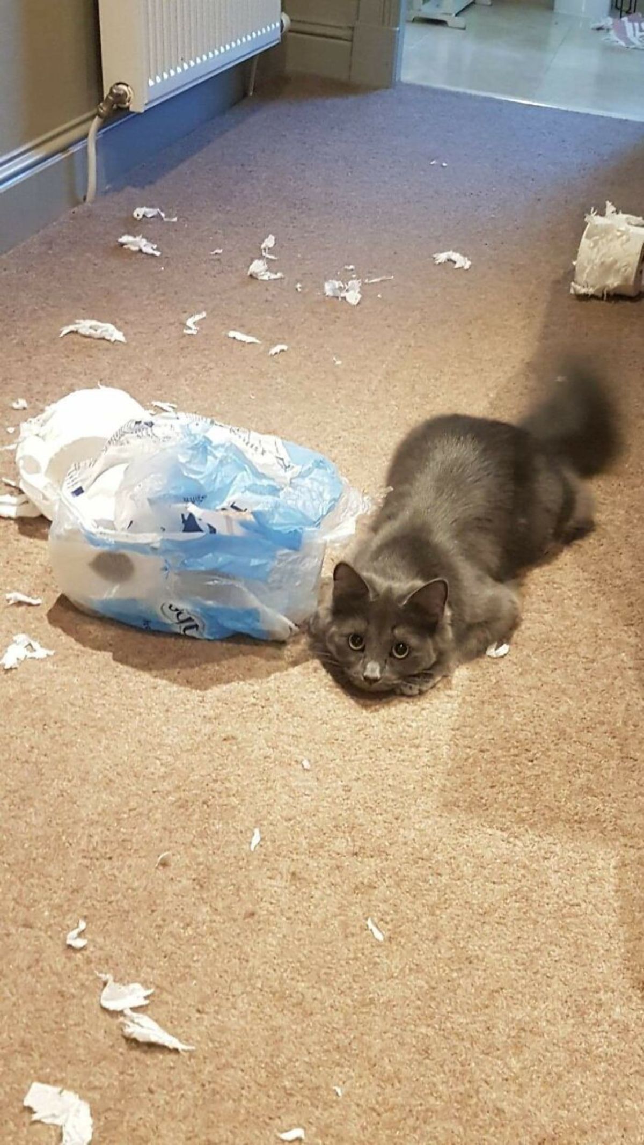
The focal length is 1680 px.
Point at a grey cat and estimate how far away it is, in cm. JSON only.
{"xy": [462, 538], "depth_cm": 149.2}
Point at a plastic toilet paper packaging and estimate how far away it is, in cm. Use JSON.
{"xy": [192, 523], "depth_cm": 138.9}
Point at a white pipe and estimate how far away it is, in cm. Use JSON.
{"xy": [92, 159], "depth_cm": 217.1}
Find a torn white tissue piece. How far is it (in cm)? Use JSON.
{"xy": [149, 1032], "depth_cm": 116.5}
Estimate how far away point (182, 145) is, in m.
2.42
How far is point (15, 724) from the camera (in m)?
1.36
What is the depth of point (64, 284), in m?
1.97
